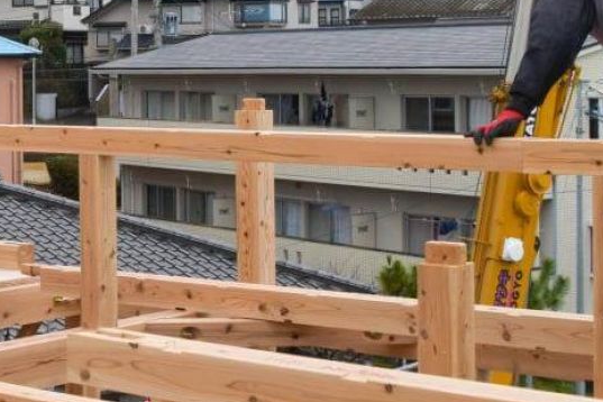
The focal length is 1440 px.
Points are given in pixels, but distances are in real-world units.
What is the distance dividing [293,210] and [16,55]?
7.30m

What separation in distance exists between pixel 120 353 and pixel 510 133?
6.41 feet

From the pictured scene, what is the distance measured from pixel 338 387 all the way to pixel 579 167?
184cm

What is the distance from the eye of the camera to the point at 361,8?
57.2 m

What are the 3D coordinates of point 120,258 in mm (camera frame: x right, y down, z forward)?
(-2137, 684, 16913)

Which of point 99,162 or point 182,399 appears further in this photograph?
point 99,162

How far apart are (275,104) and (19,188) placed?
16592 millimetres

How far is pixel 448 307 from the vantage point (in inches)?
180

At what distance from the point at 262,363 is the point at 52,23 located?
193 feet

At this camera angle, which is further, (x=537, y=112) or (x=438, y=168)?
(x=537, y=112)

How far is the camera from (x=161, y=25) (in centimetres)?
5604

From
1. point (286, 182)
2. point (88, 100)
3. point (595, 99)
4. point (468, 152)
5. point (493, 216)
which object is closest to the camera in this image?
point (468, 152)

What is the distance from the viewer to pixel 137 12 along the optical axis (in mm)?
51272

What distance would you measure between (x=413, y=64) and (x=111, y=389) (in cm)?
2869

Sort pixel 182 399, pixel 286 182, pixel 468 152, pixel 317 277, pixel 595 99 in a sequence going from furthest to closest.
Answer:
pixel 286 182, pixel 595 99, pixel 317 277, pixel 468 152, pixel 182 399

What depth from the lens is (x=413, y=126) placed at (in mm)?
32181

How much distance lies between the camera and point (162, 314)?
6.92 meters

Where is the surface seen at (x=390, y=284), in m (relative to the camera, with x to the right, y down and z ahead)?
(1.61, 1.52, 26.17)

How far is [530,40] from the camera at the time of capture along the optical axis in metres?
4.97

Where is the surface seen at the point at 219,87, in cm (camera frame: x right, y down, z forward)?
(-208, -290, 3641)

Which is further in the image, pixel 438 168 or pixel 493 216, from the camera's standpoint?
pixel 493 216

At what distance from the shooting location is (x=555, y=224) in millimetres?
29086

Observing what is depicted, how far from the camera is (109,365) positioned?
2946 millimetres
